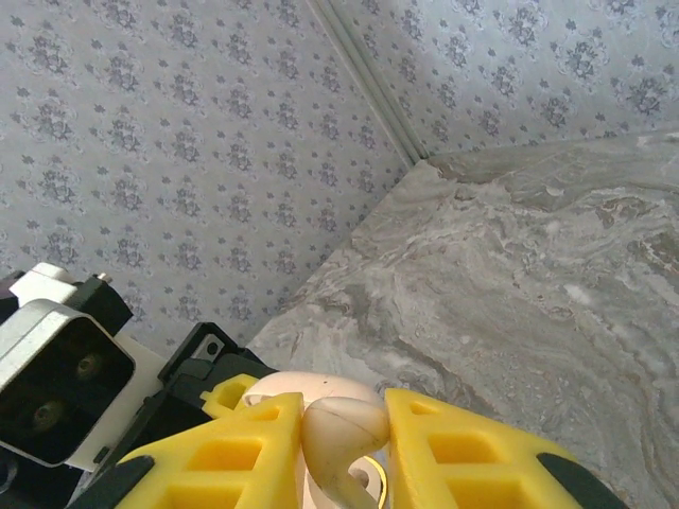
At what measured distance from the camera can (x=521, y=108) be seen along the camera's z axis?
0.599 meters

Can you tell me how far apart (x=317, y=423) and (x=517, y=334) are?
35.8 centimetres

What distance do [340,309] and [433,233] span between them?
0.175 meters

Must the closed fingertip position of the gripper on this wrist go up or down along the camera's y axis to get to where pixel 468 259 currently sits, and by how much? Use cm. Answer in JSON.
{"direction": "up", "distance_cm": 2.9}

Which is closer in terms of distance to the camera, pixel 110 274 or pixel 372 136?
pixel 110 274

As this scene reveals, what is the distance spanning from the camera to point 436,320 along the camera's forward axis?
0.471 metres

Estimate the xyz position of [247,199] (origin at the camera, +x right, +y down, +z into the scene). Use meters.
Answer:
(-0.161, -0.093, 0.710)

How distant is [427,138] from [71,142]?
588 millimetres

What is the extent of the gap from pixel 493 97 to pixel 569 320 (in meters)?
0.383

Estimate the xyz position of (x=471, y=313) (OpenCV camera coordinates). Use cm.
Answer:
(14.1, 6.4, 45.0)

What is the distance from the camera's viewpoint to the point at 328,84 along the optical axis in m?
0.757

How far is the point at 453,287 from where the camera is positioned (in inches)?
19.56

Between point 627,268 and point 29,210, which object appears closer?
point 627,268

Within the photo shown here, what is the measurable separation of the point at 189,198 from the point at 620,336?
0.593m

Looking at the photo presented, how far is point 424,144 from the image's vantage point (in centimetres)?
81.7

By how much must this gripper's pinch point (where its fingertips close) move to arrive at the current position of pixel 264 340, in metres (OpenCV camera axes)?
(-0.123, 0.103, 0.566)

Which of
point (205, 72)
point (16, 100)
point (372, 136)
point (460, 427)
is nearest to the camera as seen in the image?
point (460, 427)

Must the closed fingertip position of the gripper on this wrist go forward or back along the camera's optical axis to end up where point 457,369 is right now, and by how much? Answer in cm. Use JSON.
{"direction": "forward", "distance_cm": 31.2}

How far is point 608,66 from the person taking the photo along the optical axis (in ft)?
1.536

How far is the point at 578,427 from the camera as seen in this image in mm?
305

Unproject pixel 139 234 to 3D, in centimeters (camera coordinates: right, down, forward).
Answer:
(-30.8, -2.9, 62.8)

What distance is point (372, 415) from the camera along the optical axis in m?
0.086

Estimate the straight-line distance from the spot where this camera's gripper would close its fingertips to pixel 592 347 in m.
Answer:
0.328

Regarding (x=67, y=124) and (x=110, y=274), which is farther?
(x=110, y=274)

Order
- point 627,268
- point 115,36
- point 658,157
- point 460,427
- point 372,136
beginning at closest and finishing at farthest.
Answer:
point 460,427
point 627,268
point 658,157
point 115,36
point 372,136

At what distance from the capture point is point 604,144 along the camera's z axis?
529 millimetres

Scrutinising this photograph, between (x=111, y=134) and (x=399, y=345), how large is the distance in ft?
1.634
